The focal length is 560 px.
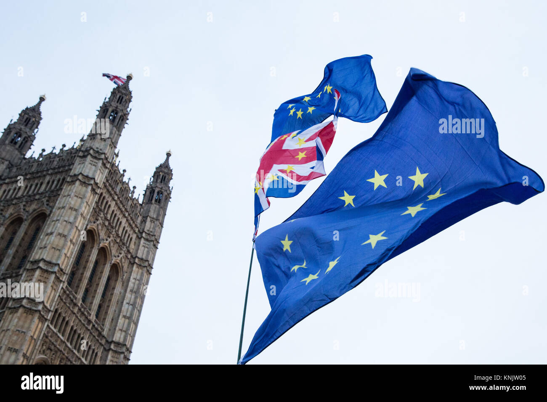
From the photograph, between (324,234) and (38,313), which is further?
(38,313)

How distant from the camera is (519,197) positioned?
1188cm

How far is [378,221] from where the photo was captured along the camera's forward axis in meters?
13.4

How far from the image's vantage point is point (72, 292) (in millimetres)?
45875

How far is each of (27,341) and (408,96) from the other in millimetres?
34138

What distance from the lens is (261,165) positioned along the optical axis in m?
19.7

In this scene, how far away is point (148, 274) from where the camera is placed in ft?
186

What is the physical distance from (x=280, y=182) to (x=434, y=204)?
7124 millimetres

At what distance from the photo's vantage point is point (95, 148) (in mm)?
52844

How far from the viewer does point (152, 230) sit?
60.0m

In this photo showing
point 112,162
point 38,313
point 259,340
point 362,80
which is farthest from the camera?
point 112,162

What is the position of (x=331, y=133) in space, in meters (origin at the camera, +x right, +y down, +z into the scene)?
(2.05, -2.39, 19.95)

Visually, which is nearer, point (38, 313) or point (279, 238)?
point (279, 238)

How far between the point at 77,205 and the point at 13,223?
709cm

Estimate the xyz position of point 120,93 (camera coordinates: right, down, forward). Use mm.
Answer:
(-16097, -11315, 59406)

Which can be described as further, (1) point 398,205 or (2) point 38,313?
(2) point 38,313

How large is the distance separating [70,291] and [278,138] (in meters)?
31.2

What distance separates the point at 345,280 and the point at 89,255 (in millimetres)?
42249

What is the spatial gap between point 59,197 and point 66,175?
140 inches

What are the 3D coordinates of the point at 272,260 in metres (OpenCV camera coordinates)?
(-0.04, 1.57, 14.88)

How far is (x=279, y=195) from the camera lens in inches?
727

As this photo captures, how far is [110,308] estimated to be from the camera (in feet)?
170

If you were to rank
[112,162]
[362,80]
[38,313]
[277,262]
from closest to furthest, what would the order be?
[277,262] < [362,80] < [38,313] < [112,162]
